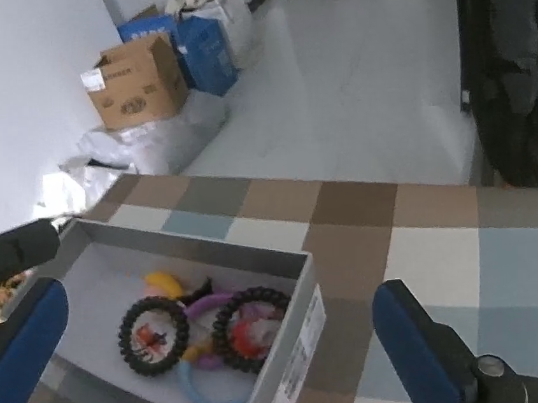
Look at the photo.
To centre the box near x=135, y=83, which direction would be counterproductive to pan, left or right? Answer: right
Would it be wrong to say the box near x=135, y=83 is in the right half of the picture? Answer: yes
